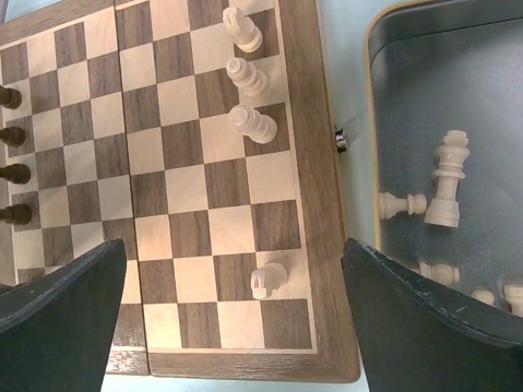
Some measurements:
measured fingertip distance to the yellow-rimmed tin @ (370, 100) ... 12cm.
